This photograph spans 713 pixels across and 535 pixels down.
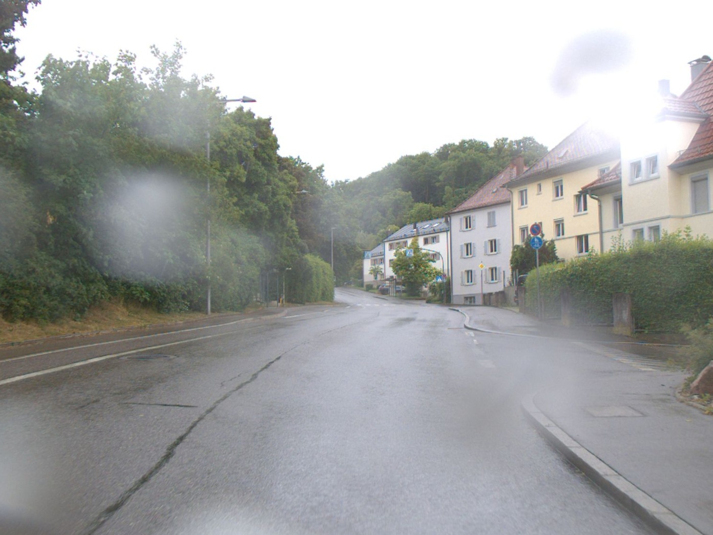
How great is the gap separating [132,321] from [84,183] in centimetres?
577

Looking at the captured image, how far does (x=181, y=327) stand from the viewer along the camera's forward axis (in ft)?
83.3

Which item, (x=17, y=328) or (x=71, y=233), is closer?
(x=17, y=328)

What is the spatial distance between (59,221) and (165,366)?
8544mm

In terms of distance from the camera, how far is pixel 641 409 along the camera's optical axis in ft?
30.2

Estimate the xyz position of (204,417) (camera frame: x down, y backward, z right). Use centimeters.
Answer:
(154, -883, -163)

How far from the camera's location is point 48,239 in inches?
856

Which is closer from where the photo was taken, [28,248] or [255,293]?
[28,248]

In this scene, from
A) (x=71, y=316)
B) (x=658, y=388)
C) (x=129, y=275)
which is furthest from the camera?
(x=129, y=275)

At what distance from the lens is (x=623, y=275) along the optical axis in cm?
2343

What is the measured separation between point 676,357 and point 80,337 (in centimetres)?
1460

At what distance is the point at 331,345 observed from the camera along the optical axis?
61.0ft

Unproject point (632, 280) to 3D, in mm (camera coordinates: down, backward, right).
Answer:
(336, -22710, 7534)

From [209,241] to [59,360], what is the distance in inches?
691

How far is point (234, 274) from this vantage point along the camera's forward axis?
1306 inches

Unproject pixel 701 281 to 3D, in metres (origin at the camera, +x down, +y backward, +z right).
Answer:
(0.36, -22.12, 9.17)

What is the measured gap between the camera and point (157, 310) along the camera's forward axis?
28.4 metres

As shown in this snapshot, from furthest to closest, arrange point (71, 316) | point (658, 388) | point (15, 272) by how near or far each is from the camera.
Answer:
1. point (71, 316)
2. point (15, 272)
3. point (658, 388)

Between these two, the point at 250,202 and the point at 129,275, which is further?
the point at 250,202

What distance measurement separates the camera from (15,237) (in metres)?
19.7

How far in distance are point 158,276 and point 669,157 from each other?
66.7 feet

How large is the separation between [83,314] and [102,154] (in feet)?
15.1

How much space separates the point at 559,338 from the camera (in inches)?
901
